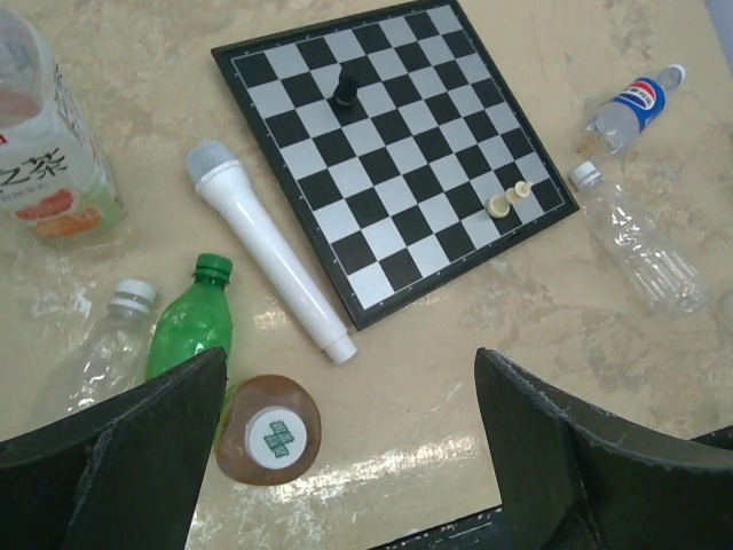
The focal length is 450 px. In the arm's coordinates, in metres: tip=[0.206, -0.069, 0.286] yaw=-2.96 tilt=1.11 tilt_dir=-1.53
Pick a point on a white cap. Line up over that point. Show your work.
White cap: at (276, 435)
Going straight down, the gripper lands at: (276, 378)
Offset right in the picture ≈ -0.014 m
Offset up in the picture ≈ -0.034 m
Picture right, in the arm's axes = (cos(yaw), sin(yaw)) = (cos(-2.96), sin(-2.96)) = (-0.984, -0.181)
Picture up, in the arm's axes = (-sin(yaw), cos(yaw)) = (0.181, -0.984)
Move = offset right × picture right + offset up × picture up = -0.014 × (-0.984, -0.181) + (-0.034) × (0.181, -0.984) = (0.008, 0.036) m
Goal = tip + move = (0.206, -0.069) + (0.008, 0.036) = (0.214, -0.033) m
Distance to move = √(0.008² + 0.036²) = 0.037 m
Lined up before moving (within 0.02 m)? 0.037 ≥ 0.02, so no
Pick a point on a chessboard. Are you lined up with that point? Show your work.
Chessboard: at (387, 177)
Going straight down, the gripper lands at: (276, 378)
Offset right in the picture ≈ 0.101 m
Offset up in the picture ≈ 0.204 m
Picture right, in the arm's axes = (cos(yaw), sin(yaw)) = (cos(-2.96), sin(-2.96)) = (-0.984, -0.181)
Picture up, in the arm's axes = (-sin(yaw), cos(yaw)) = (0.181, -0.984)
Move = offset right × picture right + offset up × picture up = 0.101 × (-0.984, -0.181) + 0.204 × (0.181, -0.984) = (-0.062, -0.219) m
Goal = tip + move = (0.206, -0.069) + (-0.062, -0.219) = (0.144, -0.288) m
Distance to move = √((-0.062)² + (-0.219)²) = 0.228 m
Lined up (within 0.02 m)? 0.228 ≥ 0.02, so no
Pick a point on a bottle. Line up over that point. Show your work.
Bottle: at (195, 325)
Going straight down, the gripper lands at: (276, 378)
Offset right in the picture ≈ -0.069 m
Offset up in the picture ≈ 0.038 m
Picture right, in the arm's axes = (cos(yaw), sin(yaw)) = (cos(-2.96), sin(-2.96)) = (-0.984, -0.181)
Picture up, in the arm's axes = (-sin(yaw), cos(yaw)) = (0.181, -0.984)
Move = offset right × picture right + offset up × picture up = -0.069 × (-0.984, -0.181) + 0.038 × (0.181, -0.984) = (0.075, -0.025) m
Goal = tip + move = (0.206, -0.069) + (0.075, -0.025) = (0.281, -0.094) m
Distance to move = √(0.075² + (-0.025)²) = 0.079 m
Lined up before moving (within 0.02 m)? 0.079 ≥ 0.02, so no
